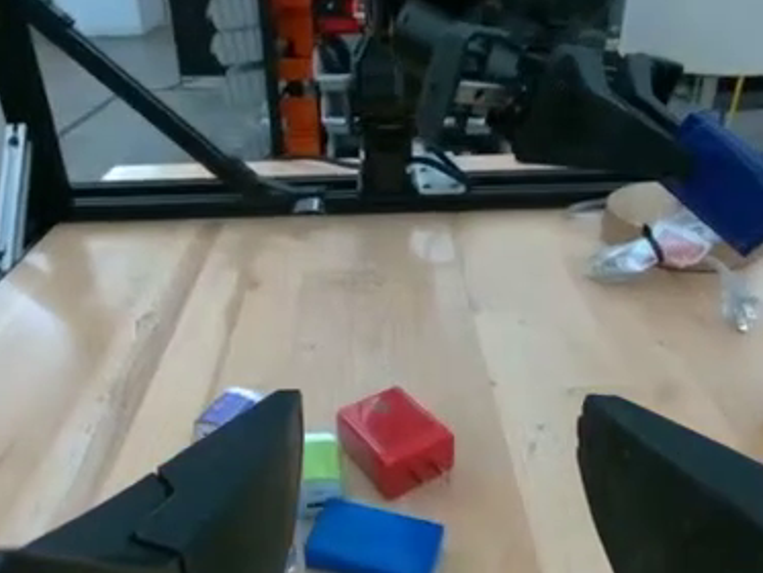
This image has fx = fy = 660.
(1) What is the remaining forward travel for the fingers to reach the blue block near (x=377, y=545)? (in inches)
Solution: 6.4 inches.
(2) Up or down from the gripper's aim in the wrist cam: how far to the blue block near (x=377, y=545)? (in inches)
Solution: Down 6.6 inches.
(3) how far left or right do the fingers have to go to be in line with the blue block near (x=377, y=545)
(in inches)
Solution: Left 0.4 inches.
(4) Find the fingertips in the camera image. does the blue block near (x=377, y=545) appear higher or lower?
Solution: Lower.
